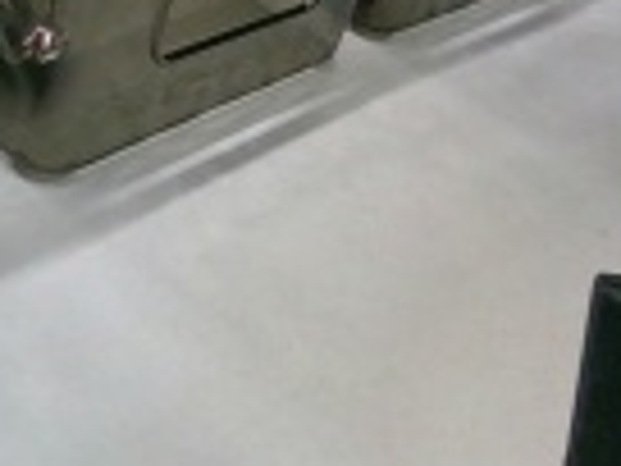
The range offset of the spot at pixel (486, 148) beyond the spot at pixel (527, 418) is 3.8 inches.
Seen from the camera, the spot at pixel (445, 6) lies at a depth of 16.8 inches.
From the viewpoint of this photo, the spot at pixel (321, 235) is 11.8 inches away.
